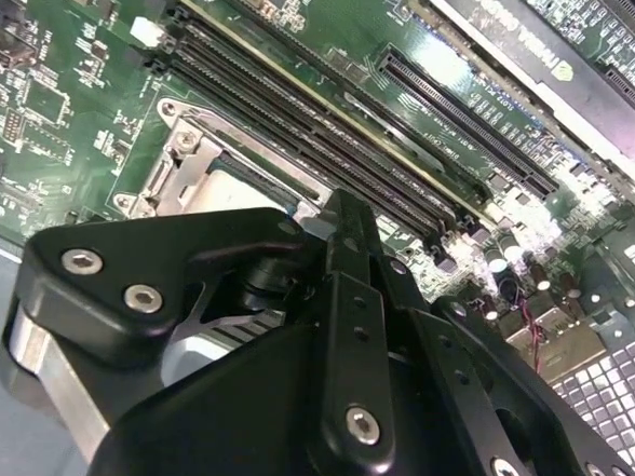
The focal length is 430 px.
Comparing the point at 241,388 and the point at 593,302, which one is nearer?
the point at 241,388

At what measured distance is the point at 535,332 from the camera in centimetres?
19.4

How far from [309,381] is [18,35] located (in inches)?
7.09

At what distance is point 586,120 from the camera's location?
9.7cm

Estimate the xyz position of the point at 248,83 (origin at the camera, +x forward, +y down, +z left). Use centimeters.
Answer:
(16.8, -6.1, 2.7)

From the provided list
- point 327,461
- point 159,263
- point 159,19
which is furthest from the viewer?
point 159,19

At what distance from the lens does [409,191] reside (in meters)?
0.188

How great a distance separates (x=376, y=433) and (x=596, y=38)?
15.9 cm

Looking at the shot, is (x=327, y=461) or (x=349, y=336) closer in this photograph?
(x=327, y=461)

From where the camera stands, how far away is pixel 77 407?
0.218 ft

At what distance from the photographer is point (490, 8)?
8.7 centimetres

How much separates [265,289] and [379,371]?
0.139ft

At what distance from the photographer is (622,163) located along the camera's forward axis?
0.339ft

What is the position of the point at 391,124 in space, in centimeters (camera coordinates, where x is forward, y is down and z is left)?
(17.2, -4.6, -3.0)

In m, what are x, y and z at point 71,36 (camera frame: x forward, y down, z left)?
(0.165, -0.079, 0.096)

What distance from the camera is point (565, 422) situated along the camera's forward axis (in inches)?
3.43

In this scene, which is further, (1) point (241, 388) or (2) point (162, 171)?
(2) point (162, 171)

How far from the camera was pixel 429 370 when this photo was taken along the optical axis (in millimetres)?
83

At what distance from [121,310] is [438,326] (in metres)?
0.066

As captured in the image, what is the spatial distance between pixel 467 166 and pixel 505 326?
9.4cm

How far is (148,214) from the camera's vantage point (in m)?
0.204

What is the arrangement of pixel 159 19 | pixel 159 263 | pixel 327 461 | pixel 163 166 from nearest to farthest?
pixel 327 461, pixel 159 263, pixel 159 19, pixel 163 166
